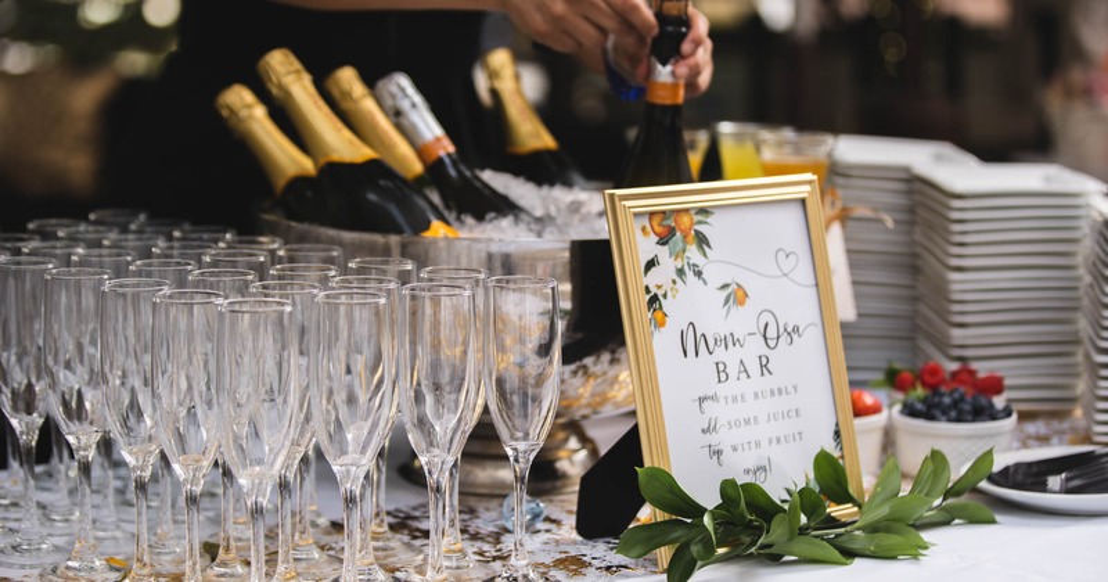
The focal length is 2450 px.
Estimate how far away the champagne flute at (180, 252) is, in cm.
193.0
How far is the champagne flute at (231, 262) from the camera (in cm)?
186.7
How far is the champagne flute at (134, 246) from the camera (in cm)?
197.2
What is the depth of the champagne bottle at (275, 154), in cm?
204.6
